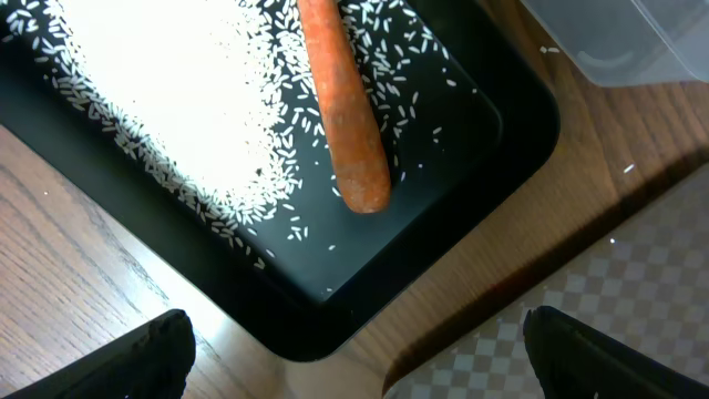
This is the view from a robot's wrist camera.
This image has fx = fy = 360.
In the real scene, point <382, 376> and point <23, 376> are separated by 230 millimeters, point to point.
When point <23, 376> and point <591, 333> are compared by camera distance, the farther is point <23, 376>.
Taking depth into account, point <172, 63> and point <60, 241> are 125 millimeters apart.
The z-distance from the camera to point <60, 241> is 209 millimeters.
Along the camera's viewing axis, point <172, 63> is 189 millimeters out.
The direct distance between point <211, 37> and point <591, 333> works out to 203 millimeters.
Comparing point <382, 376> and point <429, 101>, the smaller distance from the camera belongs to point <429, 101>.
